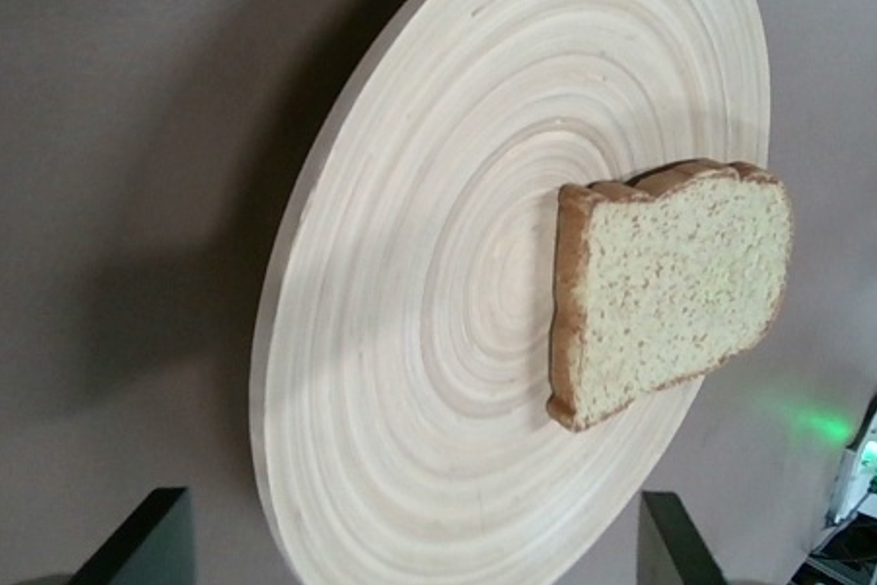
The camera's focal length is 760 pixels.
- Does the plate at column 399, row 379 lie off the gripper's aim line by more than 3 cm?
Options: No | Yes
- No
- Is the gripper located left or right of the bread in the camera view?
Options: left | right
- left
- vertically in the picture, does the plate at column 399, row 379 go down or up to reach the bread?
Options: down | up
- up
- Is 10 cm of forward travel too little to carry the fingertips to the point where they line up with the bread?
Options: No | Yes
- Yes
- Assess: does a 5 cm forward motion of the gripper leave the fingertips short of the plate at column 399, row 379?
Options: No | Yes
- Yes
